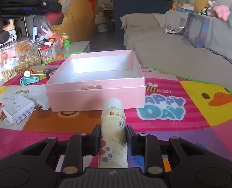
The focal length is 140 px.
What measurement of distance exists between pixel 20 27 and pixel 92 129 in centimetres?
328.5

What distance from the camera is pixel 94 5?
1873 mm

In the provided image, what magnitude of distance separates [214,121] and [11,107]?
468 mm

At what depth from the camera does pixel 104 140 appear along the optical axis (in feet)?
0.377

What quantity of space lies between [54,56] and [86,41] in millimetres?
606

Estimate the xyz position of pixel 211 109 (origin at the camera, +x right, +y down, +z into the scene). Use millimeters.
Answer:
(229, 37, 288)

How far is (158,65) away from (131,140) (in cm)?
62.6

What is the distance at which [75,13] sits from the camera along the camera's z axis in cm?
176.4

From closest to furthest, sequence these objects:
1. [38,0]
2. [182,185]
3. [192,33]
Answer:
1. [182,185]
2. [38,0]
3. [192,33]

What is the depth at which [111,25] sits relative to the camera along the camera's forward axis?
3831 millimetres

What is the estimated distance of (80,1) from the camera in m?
1.678

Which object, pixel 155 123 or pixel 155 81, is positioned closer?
pixel 155 123

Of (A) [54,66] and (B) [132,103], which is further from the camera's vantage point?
(A) [54,66]

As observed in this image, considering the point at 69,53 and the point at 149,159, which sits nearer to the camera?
the point at 149,159

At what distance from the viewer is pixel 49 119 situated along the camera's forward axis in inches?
11.08

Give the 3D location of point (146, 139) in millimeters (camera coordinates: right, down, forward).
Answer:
(20, 30, 89)

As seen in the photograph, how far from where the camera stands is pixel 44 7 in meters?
0.155

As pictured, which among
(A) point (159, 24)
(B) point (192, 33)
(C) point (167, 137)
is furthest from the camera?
(A) point (159, 24)

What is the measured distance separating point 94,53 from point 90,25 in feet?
6.594

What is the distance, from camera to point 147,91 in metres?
0.356

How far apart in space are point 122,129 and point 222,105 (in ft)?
1.017

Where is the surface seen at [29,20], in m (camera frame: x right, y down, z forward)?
(-2.052, -1.749, 2.627)

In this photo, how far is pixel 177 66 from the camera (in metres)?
0.633
